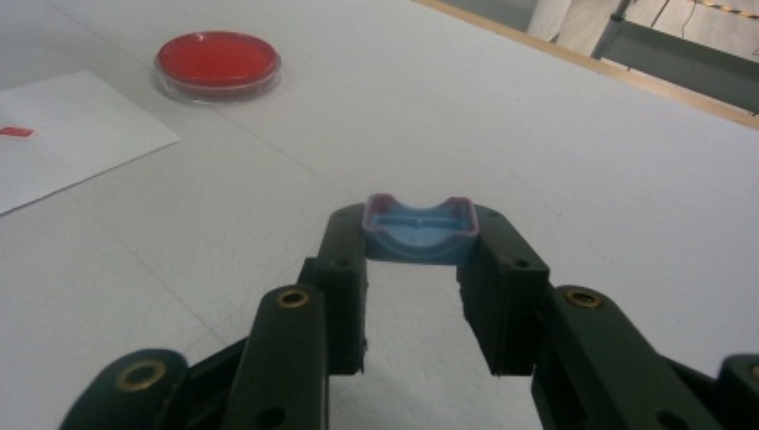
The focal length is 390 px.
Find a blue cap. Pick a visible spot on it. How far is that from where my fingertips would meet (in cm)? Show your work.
Where the fingertips would meet: pixel (409, 237), depth ≈ 11.2 cm
Blue cap: pixel (416, 232), depth ≈ 8.0 cm
Ahead = object depth - fingertip depth = 8.0 - 11.2 = -3.2 cm
Right of the fingertips ≈ -0.1 cm
Down from the fingertips ≈ -0.3 cm
Total distance = sqrt(ahead^2 + right^2 + down^2) = sqrt((-3.2)^2 + (-0.1)^2 + (-0.3)^2) = 3.2 cm
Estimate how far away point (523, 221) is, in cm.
20.7
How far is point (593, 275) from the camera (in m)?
0.19
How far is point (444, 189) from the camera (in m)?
0.22
